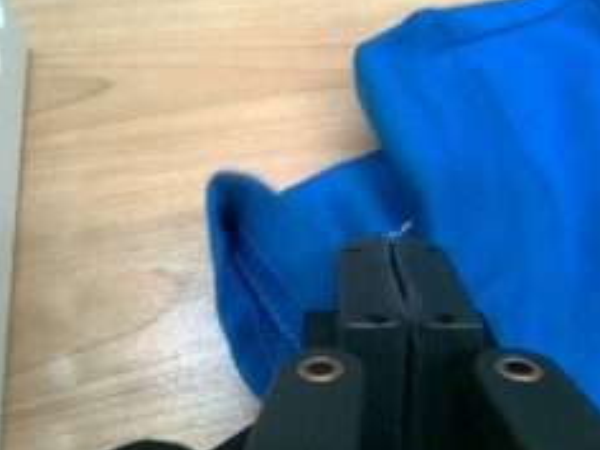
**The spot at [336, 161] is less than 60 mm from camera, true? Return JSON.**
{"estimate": false}

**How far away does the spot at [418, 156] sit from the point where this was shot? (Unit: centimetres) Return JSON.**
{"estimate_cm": 11.2}

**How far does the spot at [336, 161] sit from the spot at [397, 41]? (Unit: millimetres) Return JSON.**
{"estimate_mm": 34}

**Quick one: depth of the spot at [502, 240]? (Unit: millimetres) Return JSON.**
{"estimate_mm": 105}

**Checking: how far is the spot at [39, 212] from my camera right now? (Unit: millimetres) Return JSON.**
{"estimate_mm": 132}

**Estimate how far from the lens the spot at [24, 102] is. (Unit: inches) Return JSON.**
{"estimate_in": 5.9}

